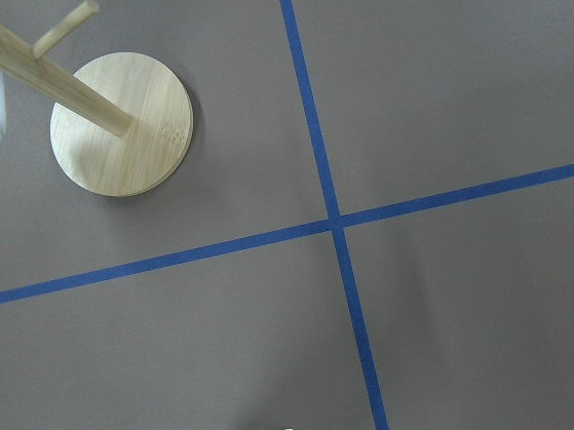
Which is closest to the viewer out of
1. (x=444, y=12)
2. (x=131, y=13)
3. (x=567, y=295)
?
(x=567, y=295)

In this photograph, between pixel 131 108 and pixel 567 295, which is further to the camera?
pixel 131 108

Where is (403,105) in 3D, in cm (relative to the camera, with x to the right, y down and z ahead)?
(9.8, -9.3, 40.0)

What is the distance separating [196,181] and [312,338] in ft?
0.54

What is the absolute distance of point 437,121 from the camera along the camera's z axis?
394 mm

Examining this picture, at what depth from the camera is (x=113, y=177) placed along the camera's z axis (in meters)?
0.41

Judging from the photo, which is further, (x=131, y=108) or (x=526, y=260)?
(x=131, y=108)

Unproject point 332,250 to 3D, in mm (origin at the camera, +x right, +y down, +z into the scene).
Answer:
(37, 30, 395)

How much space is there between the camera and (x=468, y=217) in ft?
1.26

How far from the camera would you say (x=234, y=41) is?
42.4 centimetres

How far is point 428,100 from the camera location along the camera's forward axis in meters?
0.40

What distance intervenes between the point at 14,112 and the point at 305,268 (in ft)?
1.00

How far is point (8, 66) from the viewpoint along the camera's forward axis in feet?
0.90

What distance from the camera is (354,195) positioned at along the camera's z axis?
397mm

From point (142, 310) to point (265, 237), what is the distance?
0.402 ft

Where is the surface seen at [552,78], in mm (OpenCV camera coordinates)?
(218, -112, 386)

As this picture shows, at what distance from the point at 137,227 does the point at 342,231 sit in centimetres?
17.8

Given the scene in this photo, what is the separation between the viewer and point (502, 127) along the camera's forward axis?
0.39 m

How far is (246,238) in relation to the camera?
40.6 centimetres

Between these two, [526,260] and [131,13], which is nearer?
[526,260]

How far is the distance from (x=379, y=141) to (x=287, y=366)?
0.20 metres

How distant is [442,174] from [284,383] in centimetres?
21.3

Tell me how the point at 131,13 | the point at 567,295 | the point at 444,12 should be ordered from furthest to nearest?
the point at 131,13 > the point at 444,12 > the point at 567,295
